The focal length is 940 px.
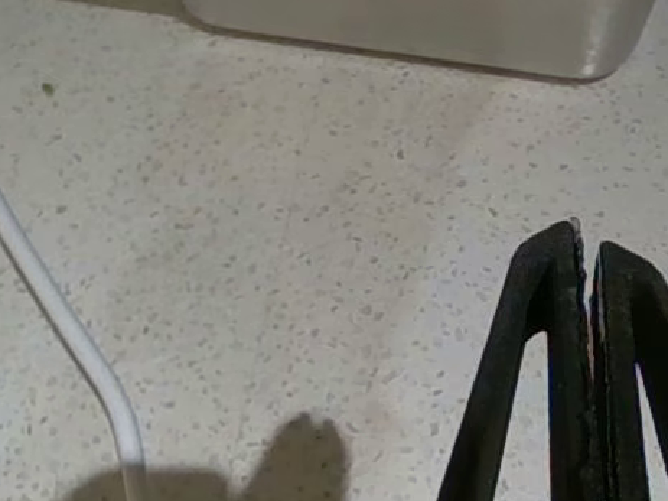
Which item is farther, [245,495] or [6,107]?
[6,107]

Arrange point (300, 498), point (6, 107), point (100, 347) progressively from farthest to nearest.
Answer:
point (6, 107) → point (100, 347) → point (300, 498)

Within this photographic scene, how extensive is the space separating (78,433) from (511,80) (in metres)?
0.23

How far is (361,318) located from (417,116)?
102mm

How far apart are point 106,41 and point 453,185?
0.572 ft

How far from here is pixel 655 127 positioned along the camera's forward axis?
0.38m

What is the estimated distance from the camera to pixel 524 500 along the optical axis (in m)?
0.29

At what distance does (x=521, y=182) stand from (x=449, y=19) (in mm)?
74

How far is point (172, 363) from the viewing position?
34.0cm

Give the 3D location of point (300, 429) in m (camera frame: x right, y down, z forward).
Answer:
(-0.010, 0.060, 0.320)

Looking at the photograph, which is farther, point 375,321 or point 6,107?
point 6,107

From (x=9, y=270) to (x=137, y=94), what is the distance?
9.6 cm

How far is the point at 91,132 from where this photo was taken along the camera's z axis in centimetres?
40.9

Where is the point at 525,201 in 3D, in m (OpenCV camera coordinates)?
(0.076, -0.020, 0.366)

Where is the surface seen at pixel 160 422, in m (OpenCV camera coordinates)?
(-0.057, 0.058, 0.327)

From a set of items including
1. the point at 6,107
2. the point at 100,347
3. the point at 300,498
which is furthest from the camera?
the point at 6,107

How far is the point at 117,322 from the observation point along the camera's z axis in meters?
0.35

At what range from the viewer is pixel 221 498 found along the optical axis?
308mm

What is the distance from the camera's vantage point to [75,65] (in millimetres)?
434

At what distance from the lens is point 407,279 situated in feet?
1.15

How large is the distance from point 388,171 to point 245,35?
103 millimetres

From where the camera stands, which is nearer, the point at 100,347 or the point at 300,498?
the point at 300,498

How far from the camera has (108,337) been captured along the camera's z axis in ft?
1.15
